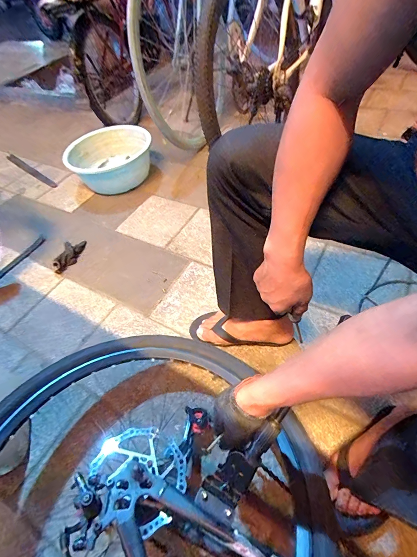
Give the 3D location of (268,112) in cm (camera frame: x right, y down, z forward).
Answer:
(21.8, -59.9, 104.2)

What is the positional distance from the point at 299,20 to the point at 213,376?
4.333ft

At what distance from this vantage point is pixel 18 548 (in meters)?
0.559

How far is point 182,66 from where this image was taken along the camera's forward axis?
3.983 ft

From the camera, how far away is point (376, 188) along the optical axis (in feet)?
1.501

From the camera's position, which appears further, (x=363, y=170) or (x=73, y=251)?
(x=73, y=251)

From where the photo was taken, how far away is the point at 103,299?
0.917m

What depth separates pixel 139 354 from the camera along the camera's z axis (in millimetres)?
688

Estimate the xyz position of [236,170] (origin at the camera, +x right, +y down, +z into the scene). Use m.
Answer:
(0.046, -0.172, 0.461)

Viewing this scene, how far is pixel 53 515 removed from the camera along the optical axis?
578 millimetres

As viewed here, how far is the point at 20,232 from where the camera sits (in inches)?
43.30

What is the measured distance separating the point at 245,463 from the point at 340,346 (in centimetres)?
24.2

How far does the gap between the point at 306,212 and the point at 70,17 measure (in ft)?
4.654

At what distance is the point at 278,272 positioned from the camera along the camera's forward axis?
1.510 feet

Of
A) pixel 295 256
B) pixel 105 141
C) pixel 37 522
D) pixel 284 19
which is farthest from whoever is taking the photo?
pixel 105 141

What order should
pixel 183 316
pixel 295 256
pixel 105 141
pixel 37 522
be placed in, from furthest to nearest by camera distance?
pixel 105 141 → pixel 183 316 → pixel 37 522 → pixel 295 256

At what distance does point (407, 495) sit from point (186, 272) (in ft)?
2.452

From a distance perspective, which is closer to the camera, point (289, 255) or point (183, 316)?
point (289, 255)

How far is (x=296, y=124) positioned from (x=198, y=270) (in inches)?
24.48

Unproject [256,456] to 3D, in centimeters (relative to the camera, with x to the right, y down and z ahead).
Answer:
(7.3, 27.2, 43.2)

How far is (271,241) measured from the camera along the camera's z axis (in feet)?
1.502

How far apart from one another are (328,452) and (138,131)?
1415 millimetres

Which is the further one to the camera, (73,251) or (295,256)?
(73,251)
